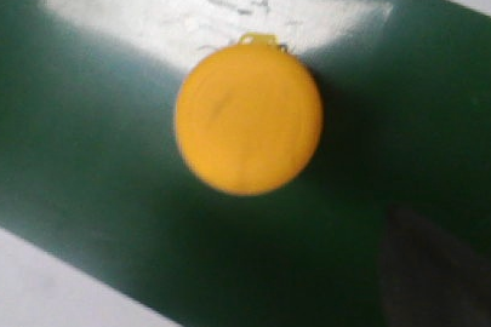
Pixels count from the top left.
How far in the gripper's pointing direction does the yellow button at x=247, y=113 lie beyond the fingertips (mm)?
=> 30
From the wrist camera view, is the yellow button at x=247, y=113 on the gripper's left side? (Y/N)
=> N
